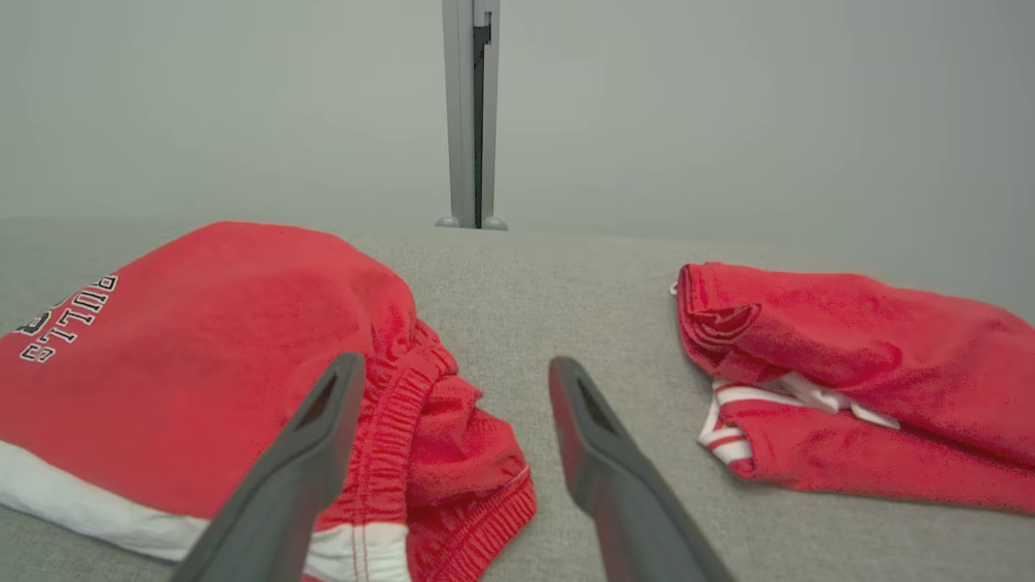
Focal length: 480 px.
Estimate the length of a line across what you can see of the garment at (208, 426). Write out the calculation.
Actual span ≈ 16.1 cm
Opposite edges: (170, 558), (267, 225)
Span in the image = √((267 - 170)² + (558 - 225)²) = 347 px
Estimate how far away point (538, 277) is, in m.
0.34
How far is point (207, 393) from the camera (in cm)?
19.0
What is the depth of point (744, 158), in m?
0.60
